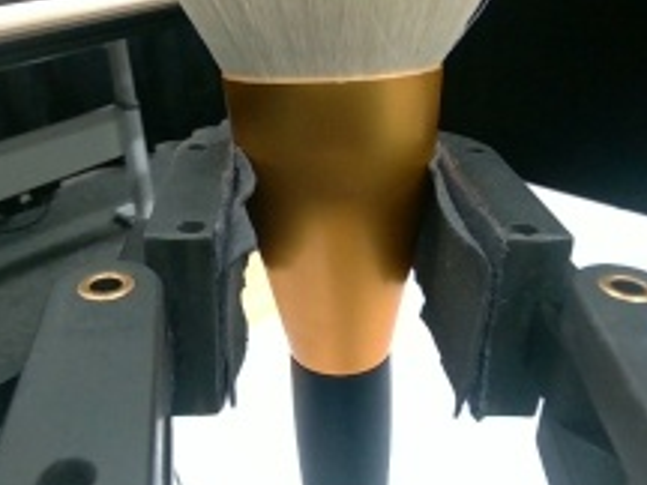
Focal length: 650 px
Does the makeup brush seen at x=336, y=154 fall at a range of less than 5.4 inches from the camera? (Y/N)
Y
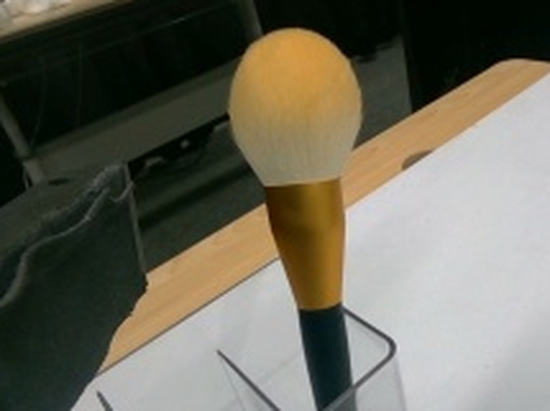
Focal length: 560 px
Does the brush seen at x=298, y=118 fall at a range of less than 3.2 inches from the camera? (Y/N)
N
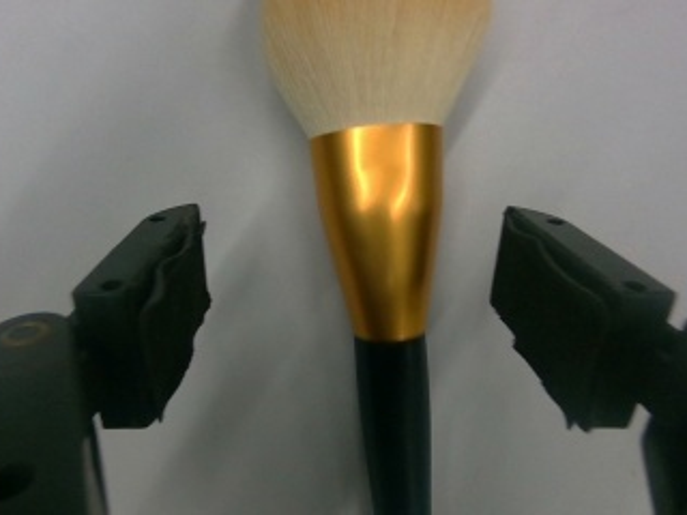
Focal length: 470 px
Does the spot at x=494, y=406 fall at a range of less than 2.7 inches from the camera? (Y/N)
N
